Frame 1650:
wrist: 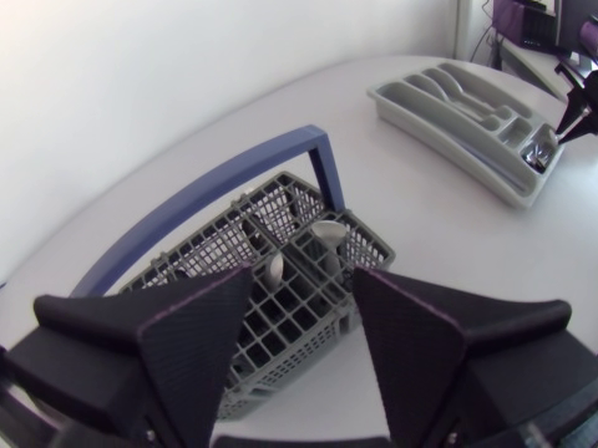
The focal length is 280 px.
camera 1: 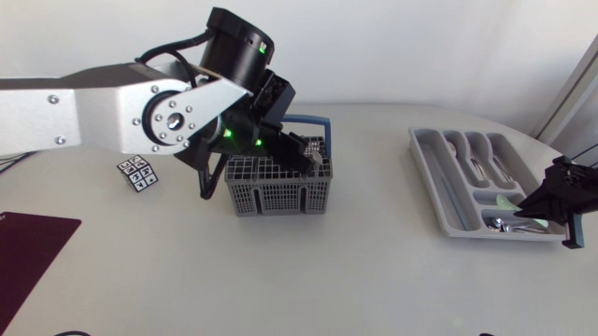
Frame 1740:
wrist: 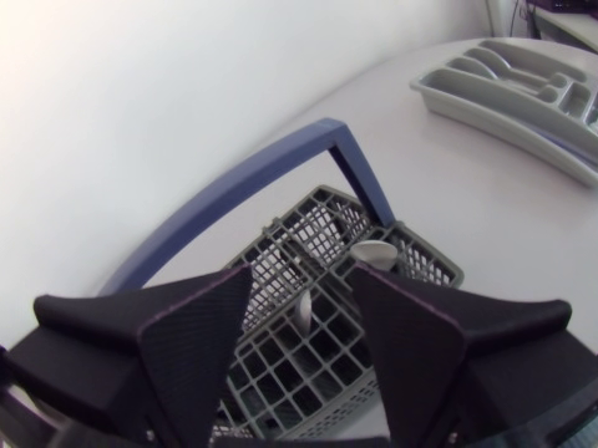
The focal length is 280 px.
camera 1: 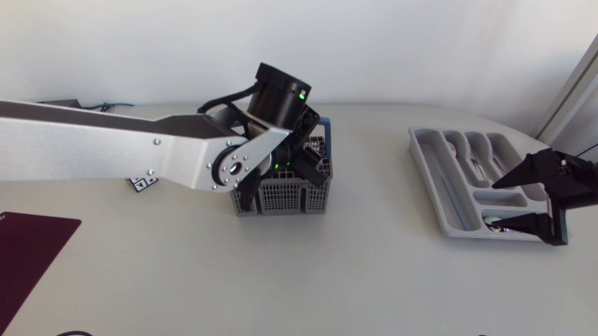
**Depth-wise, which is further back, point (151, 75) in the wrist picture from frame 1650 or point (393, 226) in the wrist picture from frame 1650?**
Point (151, 75) in the wrist picture from frame 1650

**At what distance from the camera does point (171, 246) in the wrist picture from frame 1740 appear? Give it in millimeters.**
116 mm

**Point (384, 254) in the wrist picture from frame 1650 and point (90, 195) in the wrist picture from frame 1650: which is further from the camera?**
Point (90, 195) in the wrist picture from frame 1650

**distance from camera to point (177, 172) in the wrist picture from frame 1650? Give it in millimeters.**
521 mm

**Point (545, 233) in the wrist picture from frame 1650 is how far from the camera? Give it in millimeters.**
305 mm

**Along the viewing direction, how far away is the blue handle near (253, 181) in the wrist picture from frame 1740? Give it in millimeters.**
123 mm

